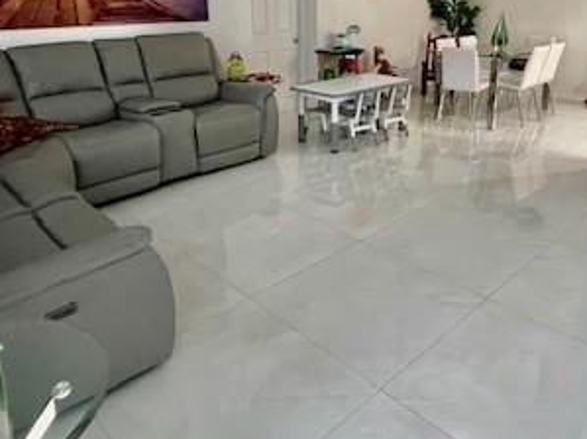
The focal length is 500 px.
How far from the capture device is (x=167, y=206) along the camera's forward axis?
11.3 feet

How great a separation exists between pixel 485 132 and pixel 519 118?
825 mm

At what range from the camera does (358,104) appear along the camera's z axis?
14.4 feet

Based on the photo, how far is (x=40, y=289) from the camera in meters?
1.65

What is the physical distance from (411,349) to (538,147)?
3221mm

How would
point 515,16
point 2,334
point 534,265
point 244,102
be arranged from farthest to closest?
point 515,16 → point 244,102 → point 534,265 → point 2,334

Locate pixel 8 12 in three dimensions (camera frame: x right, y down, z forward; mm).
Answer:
(-2053, -1528, 3626)

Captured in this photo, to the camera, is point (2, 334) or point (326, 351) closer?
point (2, 334)

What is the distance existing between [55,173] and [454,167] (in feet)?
9.45

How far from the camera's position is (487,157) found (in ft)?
13.9

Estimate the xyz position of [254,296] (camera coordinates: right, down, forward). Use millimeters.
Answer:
(-172, 339, 2469)

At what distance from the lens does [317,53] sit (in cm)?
569

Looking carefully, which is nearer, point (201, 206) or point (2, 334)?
point (2, 334)

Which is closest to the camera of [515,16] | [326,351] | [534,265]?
[326,351]

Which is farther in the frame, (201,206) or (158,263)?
(201,206)

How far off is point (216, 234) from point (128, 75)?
5.62 feet

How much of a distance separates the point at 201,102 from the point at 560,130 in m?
3.67

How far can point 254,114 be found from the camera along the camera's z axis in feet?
13.2

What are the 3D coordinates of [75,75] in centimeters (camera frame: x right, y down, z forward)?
(-156, -107, 364)

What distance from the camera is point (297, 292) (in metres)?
2.49

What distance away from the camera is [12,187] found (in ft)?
8.71

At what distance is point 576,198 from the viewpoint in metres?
3.40

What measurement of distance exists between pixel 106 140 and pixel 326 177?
1578 mm
